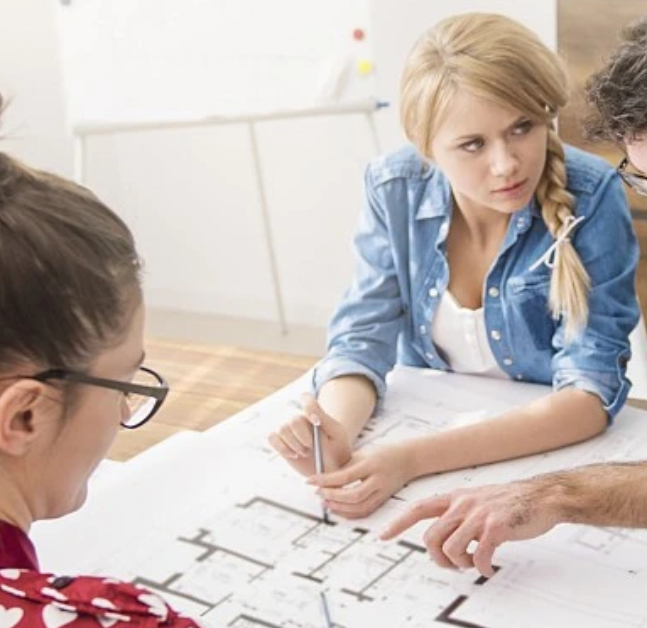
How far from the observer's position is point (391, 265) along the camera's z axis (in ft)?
5.98

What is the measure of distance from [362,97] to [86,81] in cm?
72

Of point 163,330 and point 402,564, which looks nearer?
point 402,564

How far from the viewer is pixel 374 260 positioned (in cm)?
183

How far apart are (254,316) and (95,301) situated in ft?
10.8

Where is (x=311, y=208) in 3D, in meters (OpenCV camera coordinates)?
(-0.03, -0.31, 3.79)

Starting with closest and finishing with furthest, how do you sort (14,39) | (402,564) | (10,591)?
(10,591)
(402,564)
(14,39)

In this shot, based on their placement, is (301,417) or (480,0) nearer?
(301,417)

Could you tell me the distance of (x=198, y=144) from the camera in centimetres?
388

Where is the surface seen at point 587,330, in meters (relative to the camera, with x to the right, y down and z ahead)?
(0.34, 0.02, 1.66)

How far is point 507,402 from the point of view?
1.62m

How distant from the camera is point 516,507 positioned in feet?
4.16

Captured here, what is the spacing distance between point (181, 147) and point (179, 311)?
0.57 m

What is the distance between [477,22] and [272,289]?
94.2 inches

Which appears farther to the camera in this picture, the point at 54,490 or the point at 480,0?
the point at 480,0

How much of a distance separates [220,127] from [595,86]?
248 cm

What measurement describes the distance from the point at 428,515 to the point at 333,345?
0.47 meters

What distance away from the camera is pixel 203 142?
387 cm

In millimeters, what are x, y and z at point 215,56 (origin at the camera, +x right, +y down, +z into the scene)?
(-266, -641, 3264)

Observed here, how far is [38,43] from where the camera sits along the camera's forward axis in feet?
12.7

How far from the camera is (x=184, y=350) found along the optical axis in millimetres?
1892

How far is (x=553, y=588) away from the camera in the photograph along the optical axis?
3.99ft

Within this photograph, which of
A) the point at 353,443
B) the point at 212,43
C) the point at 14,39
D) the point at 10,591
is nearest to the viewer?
the point at 10,591
